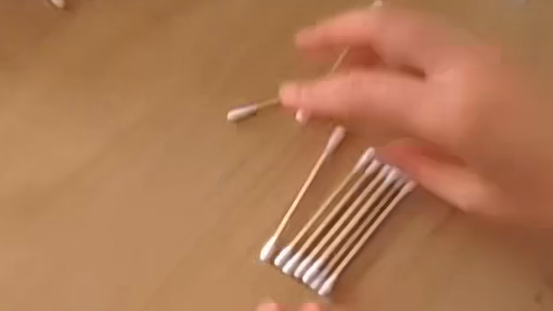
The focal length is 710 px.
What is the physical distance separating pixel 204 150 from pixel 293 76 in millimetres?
54

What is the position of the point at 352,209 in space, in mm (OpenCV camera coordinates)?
(36, 26, 334)

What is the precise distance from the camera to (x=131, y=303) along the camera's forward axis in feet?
1.08

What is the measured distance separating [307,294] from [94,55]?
14.8 centimetres

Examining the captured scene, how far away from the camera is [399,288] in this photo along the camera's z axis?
0.34 meters

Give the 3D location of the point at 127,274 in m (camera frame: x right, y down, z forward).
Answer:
(-0.067, 0.054, 0.331)

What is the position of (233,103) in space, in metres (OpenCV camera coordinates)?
(-0.020, -0.025, 0.336)

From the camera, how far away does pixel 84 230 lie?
33.0 cm

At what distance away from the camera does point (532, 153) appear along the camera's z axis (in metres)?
0.26

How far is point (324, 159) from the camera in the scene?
0.34 meters

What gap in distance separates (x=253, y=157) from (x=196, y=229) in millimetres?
42

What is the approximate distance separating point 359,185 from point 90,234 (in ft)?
0.41

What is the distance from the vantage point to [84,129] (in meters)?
0.33

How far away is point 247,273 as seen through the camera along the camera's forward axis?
0.33 meters

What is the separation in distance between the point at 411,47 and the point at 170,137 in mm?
122

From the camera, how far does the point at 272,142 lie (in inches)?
13.21

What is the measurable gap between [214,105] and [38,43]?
8.5cm

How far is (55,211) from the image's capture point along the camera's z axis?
330mm
